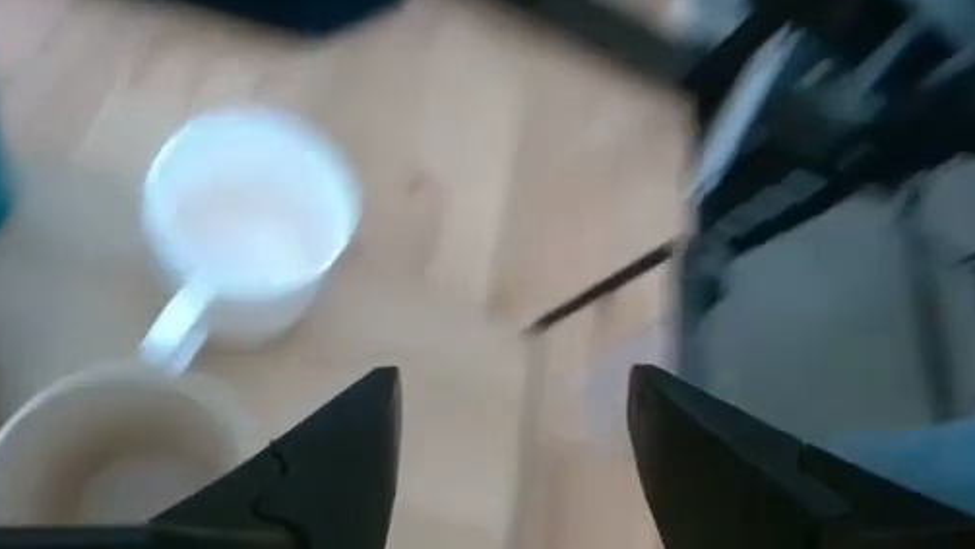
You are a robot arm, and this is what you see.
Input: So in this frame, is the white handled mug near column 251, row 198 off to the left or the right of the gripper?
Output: left
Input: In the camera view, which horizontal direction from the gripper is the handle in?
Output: left
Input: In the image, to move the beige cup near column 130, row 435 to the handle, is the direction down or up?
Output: up
